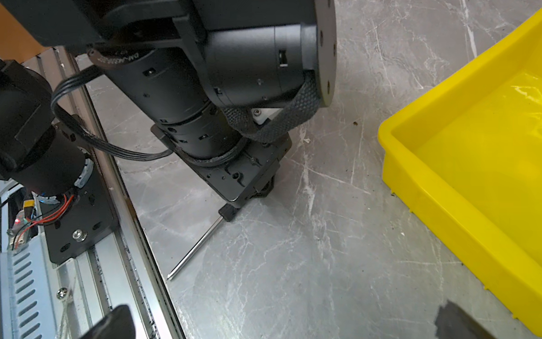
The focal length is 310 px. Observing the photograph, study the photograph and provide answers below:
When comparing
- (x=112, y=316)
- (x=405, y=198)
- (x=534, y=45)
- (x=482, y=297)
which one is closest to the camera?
(x=112, y=316)

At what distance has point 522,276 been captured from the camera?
0.18 m

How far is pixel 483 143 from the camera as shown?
30.1cm

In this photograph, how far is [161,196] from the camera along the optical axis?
1.149ft

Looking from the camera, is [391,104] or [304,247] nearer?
[304,247]

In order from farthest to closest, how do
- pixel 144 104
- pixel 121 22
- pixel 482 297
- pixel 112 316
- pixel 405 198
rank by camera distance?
pixel 405 198, pixel 482 297, pixel 144 104, pixel 121 22, pixel 112 316

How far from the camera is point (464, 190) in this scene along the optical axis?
28.2 cm

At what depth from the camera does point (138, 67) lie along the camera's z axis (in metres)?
0.15

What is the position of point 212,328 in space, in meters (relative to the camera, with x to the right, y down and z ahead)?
(-0.049, 0.125, 0.271)

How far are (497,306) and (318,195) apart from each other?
167 mm

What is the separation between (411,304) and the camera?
248 millimetres

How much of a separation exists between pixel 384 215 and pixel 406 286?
61 millimetres

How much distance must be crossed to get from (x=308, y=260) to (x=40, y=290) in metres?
0.26

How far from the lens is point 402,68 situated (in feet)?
1.24

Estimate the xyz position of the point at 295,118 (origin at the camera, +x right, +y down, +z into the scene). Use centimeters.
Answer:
(1.3, -2.4, 15.3)

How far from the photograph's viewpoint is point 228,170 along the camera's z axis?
0.767 ft

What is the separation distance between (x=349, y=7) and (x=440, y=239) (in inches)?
14.21

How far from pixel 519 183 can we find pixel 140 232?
0.38 m

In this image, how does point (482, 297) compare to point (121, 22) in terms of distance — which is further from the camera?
point (482, 297)

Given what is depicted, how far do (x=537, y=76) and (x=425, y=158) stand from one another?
6.68 inches

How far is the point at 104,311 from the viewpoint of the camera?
0.30 metres

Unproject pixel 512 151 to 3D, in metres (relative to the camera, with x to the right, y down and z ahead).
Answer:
(0.242, -0.017, 0.291)

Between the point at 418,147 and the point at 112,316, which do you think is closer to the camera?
the point at 112,316
